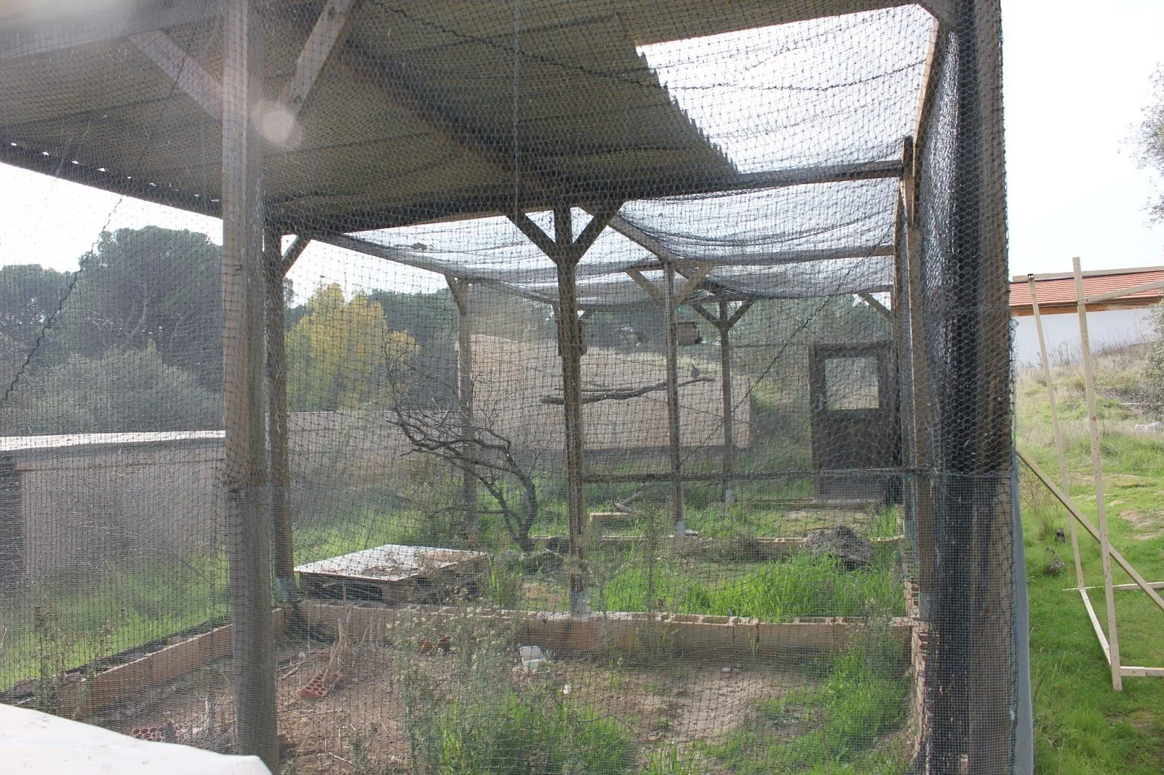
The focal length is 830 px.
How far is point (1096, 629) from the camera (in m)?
4.04
